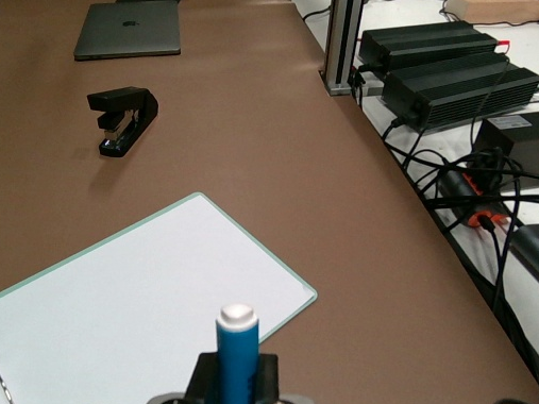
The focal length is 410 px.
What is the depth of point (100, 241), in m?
0.483
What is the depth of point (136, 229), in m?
0.498
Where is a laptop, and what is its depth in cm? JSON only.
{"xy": [119, 30], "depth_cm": 90.8}
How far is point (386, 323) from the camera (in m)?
0.416
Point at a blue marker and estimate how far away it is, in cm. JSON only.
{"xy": [237, 320], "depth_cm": 14.6}
